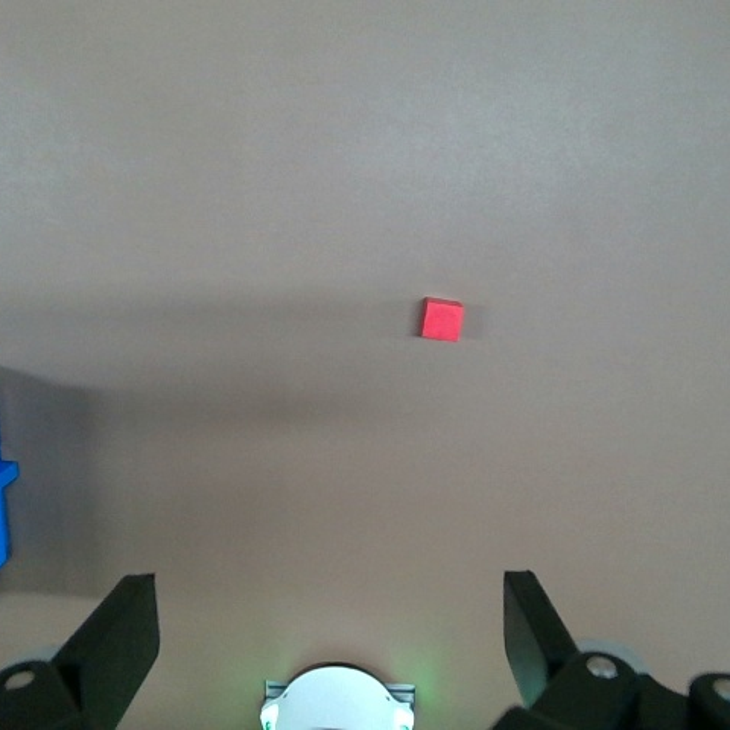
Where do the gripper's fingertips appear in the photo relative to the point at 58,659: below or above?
Above
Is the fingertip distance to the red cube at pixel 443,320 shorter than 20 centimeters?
No
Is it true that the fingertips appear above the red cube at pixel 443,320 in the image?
No
